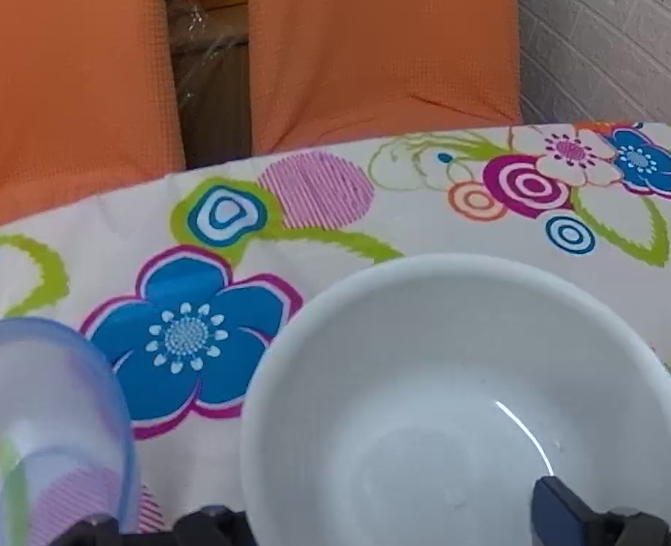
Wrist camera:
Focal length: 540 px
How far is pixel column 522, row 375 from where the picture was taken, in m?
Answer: 0.144 metres
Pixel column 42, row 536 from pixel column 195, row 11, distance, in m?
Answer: 0.840 metres
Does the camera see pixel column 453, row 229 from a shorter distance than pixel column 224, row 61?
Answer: yep
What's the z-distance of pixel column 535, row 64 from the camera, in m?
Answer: 0.870 metres
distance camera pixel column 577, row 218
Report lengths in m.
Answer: 0.264 metres
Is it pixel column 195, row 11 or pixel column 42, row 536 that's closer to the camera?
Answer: pixel column 42, row 536
